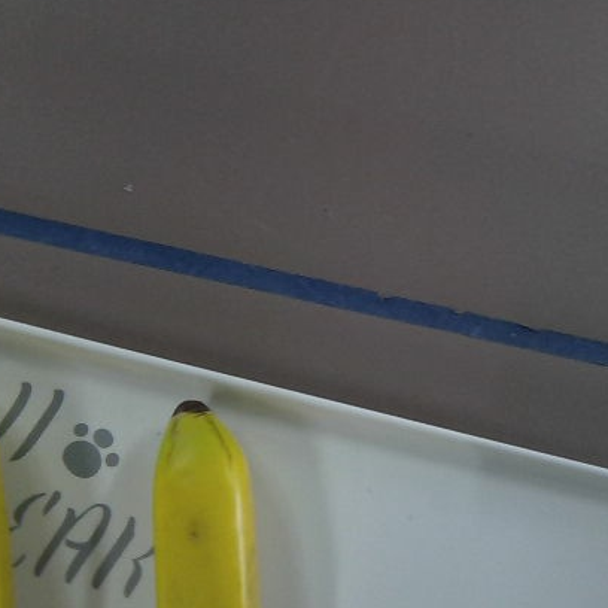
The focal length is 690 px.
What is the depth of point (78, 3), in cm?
28.6
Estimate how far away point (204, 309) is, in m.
0.272
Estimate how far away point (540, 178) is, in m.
0.301
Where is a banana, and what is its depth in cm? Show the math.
Location: (204, 523)
Endpoints: (153, 537), (253, 533)
Span in pixels = √((253 − 153)² + (537 − 533)²) = 100 px
True span ≈ 3.3 cm
Depth = focal length × true span ÷ span in pixels = 690 × 3.3 ÷ 100 = 22.8 cm
